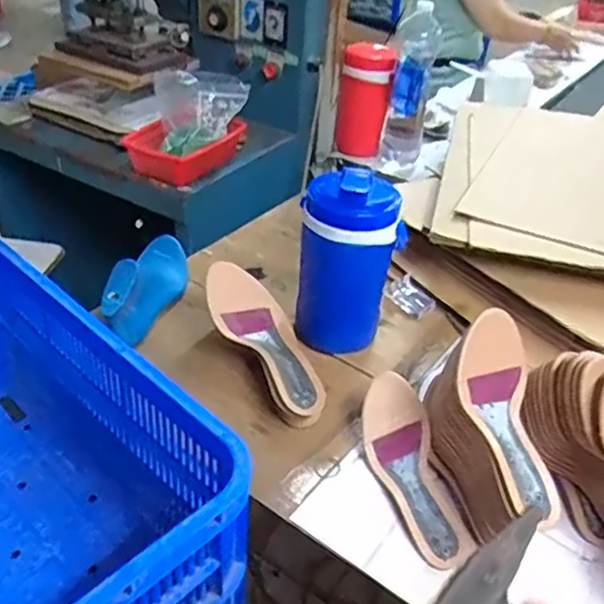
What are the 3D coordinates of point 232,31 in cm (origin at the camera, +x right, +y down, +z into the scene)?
(-15.4, -60.2, 144.2)

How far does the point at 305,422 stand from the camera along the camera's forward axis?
2.587 feet

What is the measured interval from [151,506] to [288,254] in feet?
1.668

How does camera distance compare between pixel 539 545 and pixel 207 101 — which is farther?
pixel 207 101

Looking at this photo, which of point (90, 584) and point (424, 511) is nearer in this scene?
point (424, 511)

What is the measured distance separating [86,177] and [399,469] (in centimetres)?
89.1

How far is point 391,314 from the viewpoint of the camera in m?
1.015

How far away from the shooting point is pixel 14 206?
157.5 cm

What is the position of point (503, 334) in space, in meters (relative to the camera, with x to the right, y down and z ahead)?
(0.226, 0.037, 0.726)

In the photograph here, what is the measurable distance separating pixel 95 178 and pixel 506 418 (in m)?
0.942

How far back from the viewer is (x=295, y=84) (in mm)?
1452

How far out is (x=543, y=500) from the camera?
2.024 ft

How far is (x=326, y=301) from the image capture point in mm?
908

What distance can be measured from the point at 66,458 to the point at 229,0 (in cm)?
101.7

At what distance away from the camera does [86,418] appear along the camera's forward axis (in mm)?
819

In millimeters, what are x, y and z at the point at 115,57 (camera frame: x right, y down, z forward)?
(-403, -528, 1398)

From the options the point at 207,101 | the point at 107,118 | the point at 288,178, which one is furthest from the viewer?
the point at 288,178

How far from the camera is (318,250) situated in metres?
0.857

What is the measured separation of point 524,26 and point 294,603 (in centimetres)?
191.8

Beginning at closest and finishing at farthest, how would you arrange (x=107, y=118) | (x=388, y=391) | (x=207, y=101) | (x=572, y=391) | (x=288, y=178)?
(x=572, y=391), (x=388, y=391), (x=207, y=101), (x=107, y=118), (x=288, y=178)

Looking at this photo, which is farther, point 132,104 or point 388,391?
point 132,104

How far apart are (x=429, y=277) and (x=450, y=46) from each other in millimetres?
1644

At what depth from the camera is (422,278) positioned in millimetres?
1062
